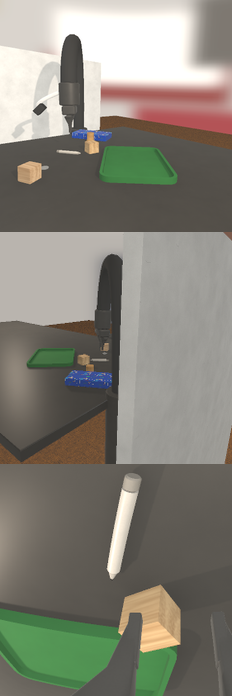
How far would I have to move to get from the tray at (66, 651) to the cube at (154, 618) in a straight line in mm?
179
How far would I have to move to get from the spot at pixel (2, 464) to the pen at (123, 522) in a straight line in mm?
94
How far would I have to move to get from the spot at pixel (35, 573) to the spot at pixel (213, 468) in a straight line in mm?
167
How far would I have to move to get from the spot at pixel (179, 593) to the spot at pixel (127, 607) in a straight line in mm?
45
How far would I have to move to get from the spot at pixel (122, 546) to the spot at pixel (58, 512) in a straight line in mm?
52
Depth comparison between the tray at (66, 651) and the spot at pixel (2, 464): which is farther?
tray at (66, 651)
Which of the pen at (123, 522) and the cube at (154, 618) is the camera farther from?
cube
